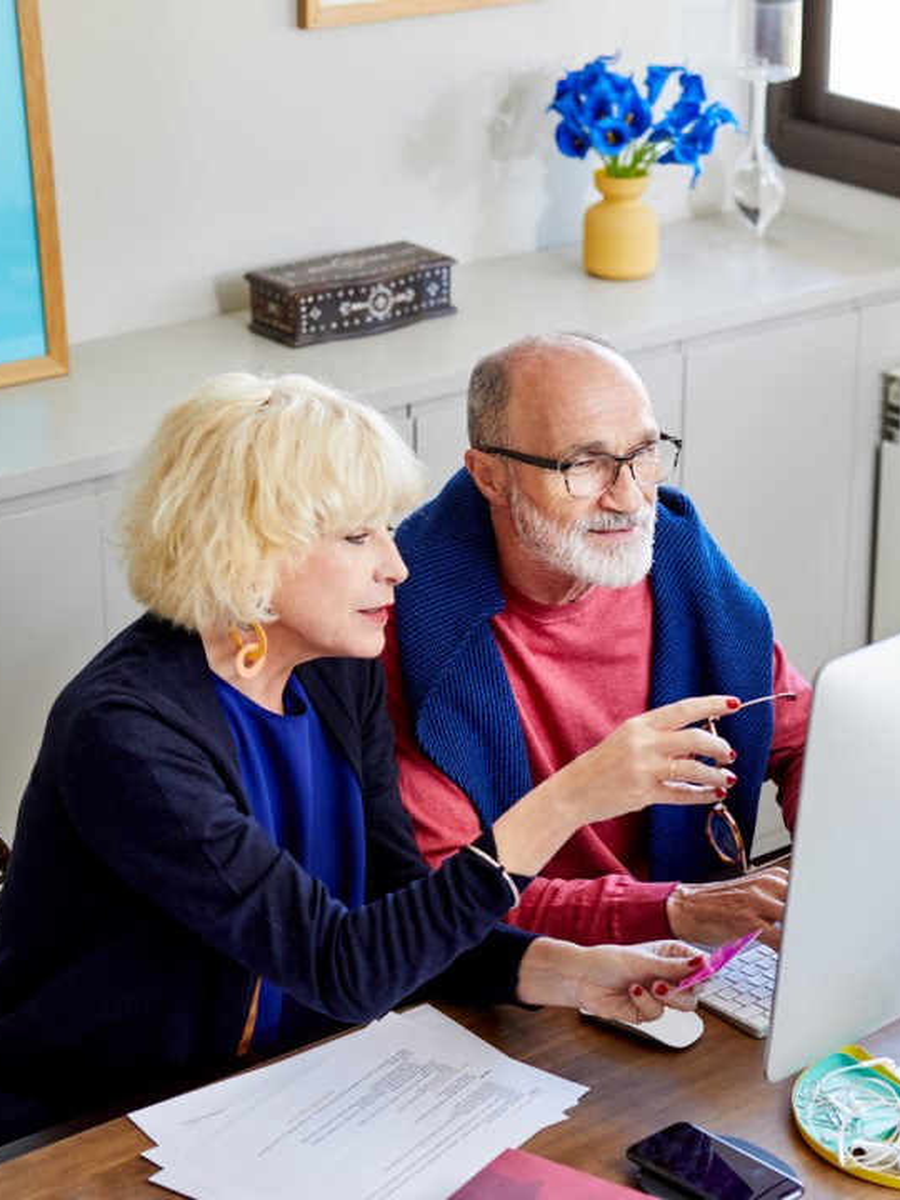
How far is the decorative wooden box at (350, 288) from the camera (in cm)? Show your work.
Endpoints: (249, 313), (452, 275)
Physical size ≈ 32.3 cm
Size in pixels = √((452 − 249)² + (313 − 275)²) = 207 px
Focal length ≈ 2180 px
Depth = focal length × physical size ÷ size in pixels = 2180 × 32.3 ÷ 207 = 340.2 cm
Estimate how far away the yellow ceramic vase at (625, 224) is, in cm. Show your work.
Endpoints: (605, 168), (605, 280)
Physical size ≈ 19.0 cm
Size in pixels = 280 − 168 = 112 px
Depth = focal length × physical size ÷ size in pixels = 2180 × 19.0 ÷ 112 = 369.8 cm
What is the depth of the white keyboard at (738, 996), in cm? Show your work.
Endpoints: (769, 946), (728, 1022)
Physical size ≈ 8.1 cm
Size in pixels = √((769 − 728)² + (1022 − 946)²) = 86 px
Depth = focal length × physical size ÷ size in pixels = 2180 × 8.1 ÷ 86 = 205.3 cm
